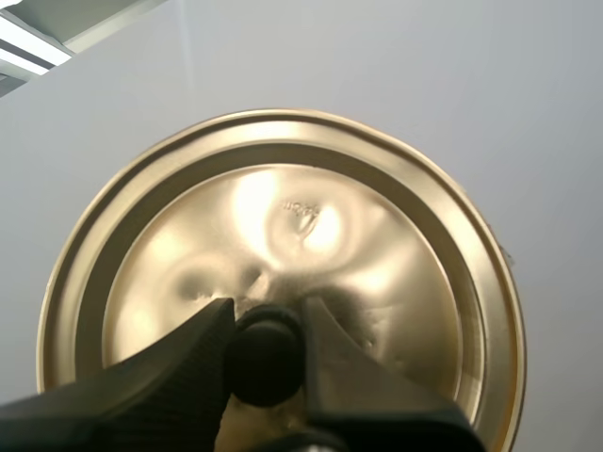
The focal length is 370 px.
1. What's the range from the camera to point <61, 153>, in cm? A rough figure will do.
30 cm.
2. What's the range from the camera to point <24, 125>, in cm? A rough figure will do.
30 cm.
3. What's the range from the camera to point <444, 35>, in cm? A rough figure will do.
31 cm.
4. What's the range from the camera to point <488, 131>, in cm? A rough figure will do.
30 cm.
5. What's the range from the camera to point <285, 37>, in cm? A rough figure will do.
31 cm.
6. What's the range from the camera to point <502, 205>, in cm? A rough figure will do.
30 cm.
